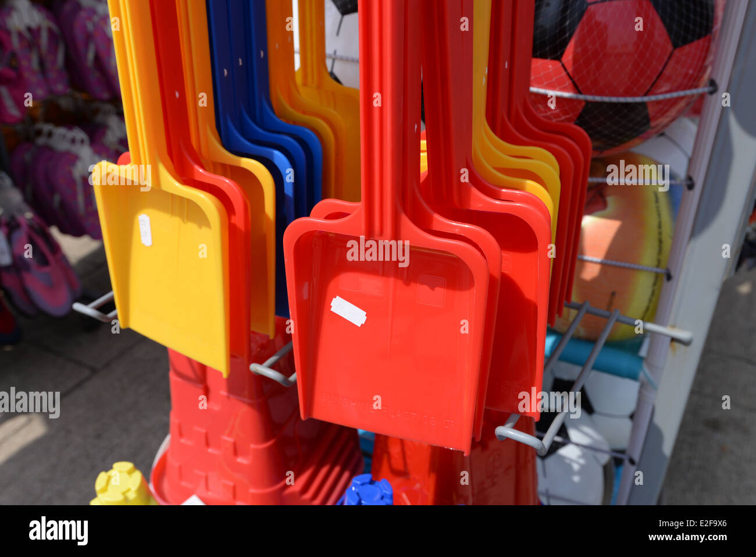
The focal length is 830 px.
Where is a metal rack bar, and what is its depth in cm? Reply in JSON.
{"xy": [584, 372], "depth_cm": 67.0}
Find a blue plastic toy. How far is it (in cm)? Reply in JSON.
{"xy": [367, 492], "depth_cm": 72.5}
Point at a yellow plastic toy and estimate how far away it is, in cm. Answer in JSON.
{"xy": [122, 486], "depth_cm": 80.2}
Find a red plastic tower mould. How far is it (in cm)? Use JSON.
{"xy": [249, 439], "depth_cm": 78.4}
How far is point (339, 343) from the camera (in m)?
0.644
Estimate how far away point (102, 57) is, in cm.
131.5
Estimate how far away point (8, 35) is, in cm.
119.1
